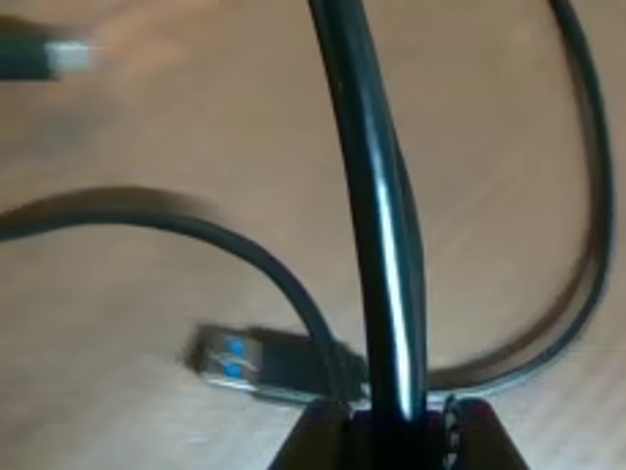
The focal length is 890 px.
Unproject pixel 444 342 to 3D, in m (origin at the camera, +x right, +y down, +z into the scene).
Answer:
(0.036, 0.029, 0.243)

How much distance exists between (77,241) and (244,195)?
0.042 metres

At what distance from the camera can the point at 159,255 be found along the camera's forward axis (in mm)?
224

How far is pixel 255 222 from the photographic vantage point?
23.2 cm

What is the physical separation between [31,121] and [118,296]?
0.154ft

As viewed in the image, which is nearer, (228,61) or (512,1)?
(228,61)

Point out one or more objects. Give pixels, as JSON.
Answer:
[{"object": "glossy black cable", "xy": [337, 56]}]

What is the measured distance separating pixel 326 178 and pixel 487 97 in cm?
5.6

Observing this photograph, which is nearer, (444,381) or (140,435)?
(140,435)

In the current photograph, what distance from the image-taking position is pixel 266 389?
228 millimetres

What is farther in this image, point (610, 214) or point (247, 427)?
point (610, 214)

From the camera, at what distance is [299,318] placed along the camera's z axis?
23.3 centimetres

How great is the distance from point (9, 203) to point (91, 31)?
4.7 centimetres

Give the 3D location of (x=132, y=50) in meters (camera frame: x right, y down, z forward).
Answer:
(-0.045, -0.047, 0.227)

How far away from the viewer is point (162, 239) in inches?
8.85

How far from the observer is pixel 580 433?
0.829 ft

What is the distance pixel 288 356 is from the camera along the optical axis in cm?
23.0

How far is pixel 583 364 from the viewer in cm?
25.6
